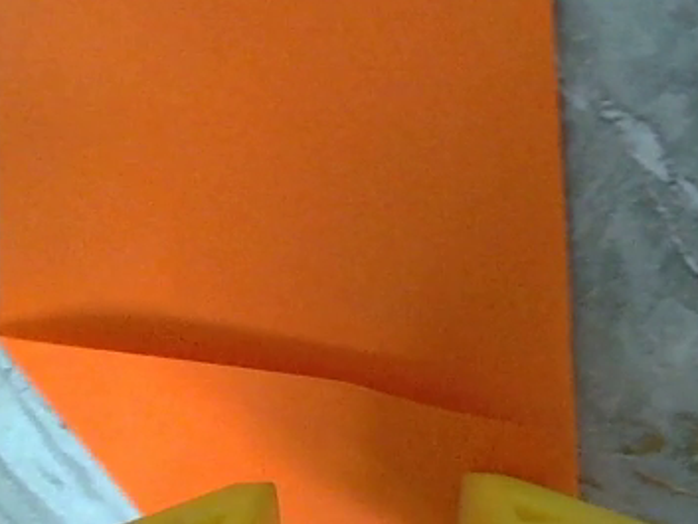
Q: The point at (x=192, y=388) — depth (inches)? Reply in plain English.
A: The depth is 5.0 inches.
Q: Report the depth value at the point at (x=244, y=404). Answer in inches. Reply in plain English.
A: Depth: 4.8 inches.
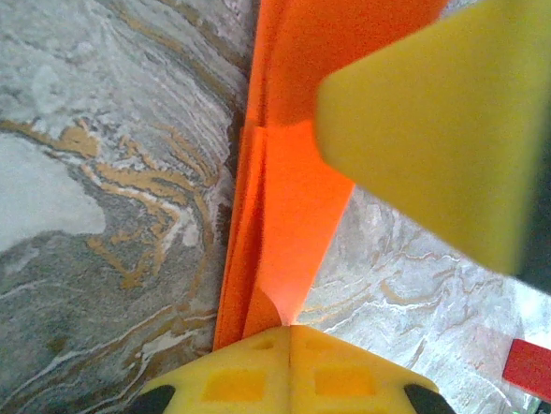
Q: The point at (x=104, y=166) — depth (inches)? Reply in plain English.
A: The depth is 2.4 inches.
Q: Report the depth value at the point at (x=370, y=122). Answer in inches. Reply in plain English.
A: Depth: 2.2 inches.
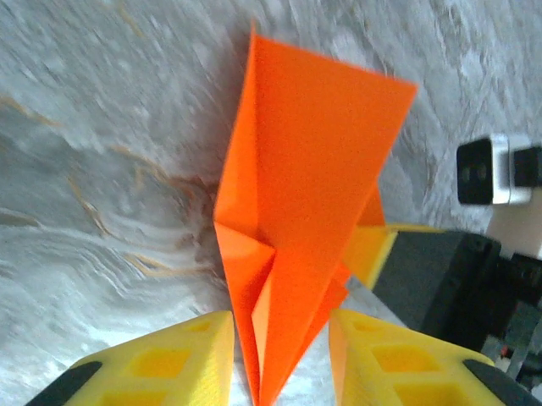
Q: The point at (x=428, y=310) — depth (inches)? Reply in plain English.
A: The depth is 6.8 inches.
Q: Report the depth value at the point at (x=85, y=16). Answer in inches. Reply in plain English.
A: Depth: 4.7 inches.
